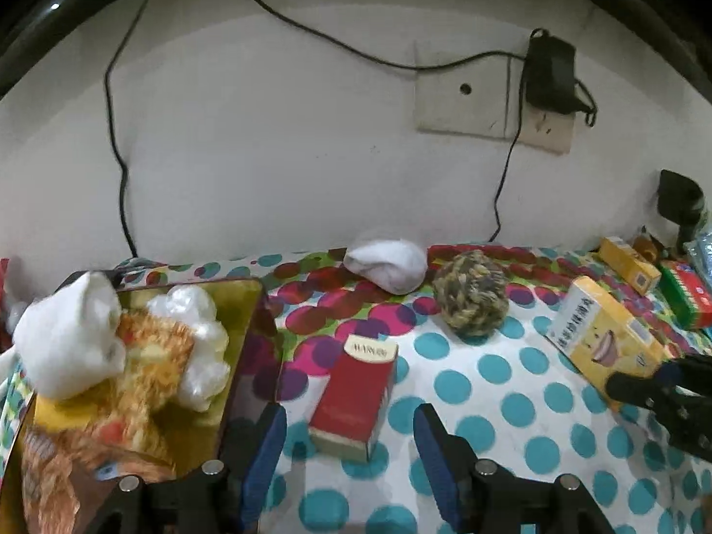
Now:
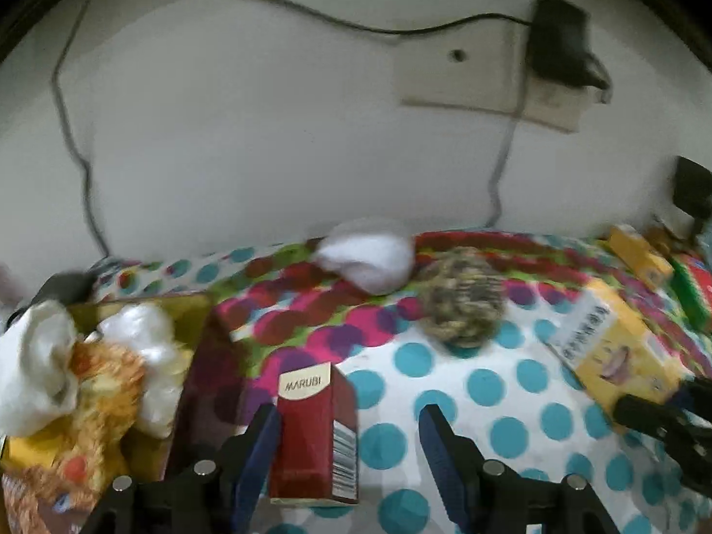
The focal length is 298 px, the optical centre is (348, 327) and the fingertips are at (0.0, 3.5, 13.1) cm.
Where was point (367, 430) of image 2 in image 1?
[396, 402]
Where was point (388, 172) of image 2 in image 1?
[404, 189]
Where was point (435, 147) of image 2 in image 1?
[445, 169]
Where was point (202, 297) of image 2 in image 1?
[253, 281]
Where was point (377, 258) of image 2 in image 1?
[398, 259]
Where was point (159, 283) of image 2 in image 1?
[191, 280]
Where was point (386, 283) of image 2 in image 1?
[406, 281]
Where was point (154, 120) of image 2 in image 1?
[195, 131]
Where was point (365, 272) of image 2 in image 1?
[389, 271]
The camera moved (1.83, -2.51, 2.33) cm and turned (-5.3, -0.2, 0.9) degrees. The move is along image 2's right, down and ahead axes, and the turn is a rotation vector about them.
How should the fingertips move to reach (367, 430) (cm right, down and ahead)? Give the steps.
Match in image 1: (396, 402)
Lens distortion: small
With the camera's turn undone = (396, 402) rotated by (5.3, 0.2, -0.9) degrees = (397, 373)
Disparity in y = 373 − 430 = -57 px
Pixels from centre = 373 − 327 = 46 px
Depth = (focal length × move down − pixels from centre × move ahead) / disparity = (298 × (-2.51) − 46 × 2.33) / (-57) = (-747.98 − 107.18) / (-57) = -855.16 / (-57) = 15.0 cm
Right of the camera ≈ 1.0 cm
Down from the camera ≈ 5.4 cm
Offset = (right, down, depth) − fingertips = (1.0, 5.4, 15.0) − (0.0, 3.5, 13.1) = (1.0, 1.9, 1.9) cm
Between the fingers? no
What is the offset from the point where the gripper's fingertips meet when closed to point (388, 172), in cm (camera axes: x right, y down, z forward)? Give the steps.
Match in image 1: (404, 189)
Lens distortion: too large to triangulate
Estimated depth ≈ 21.5 cm
Right of the camera ≈ 3.2 cm
Down from the camera ≈ -12.5 cm
Offset = (right, down, depth) − fingertips = (3.2, -12.5, 21.5) − (0.0, 3.5, 13.1) = (3.2, -16.0, 8.4) cm
Between the fingers? no
